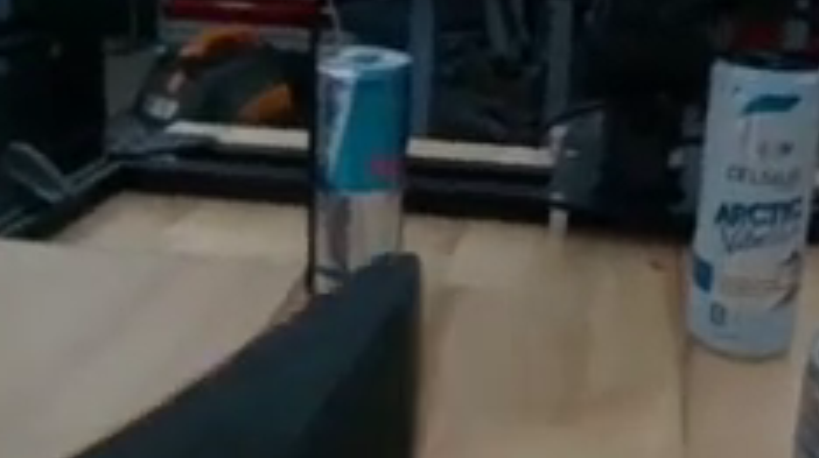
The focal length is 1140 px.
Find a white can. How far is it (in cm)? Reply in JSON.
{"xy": [764, 99], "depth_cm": 55.1}
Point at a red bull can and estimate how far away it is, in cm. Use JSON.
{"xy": [362, 145], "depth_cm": 62.0}
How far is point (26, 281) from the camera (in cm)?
52.4
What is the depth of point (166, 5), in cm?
355.1
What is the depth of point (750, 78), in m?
0.55
